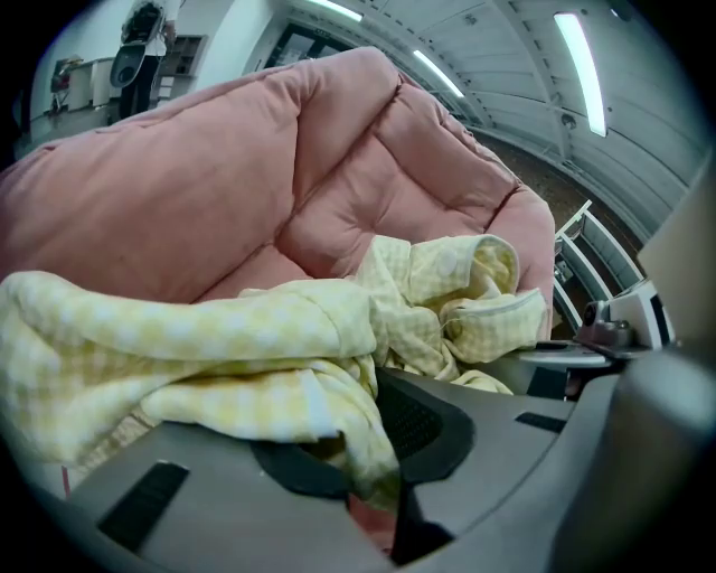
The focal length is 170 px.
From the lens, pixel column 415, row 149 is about two hundred sixty-six millimetres away.
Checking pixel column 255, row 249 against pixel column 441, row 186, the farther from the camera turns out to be pixel column 441, row 186.
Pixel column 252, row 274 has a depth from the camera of two hundred three millimetres.
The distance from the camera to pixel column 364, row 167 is two hundred sixty-six millimetres.
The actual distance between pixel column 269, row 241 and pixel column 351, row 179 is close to one hundred seventy-three millimetres.
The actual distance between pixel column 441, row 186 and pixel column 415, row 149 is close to ninety millimetres.
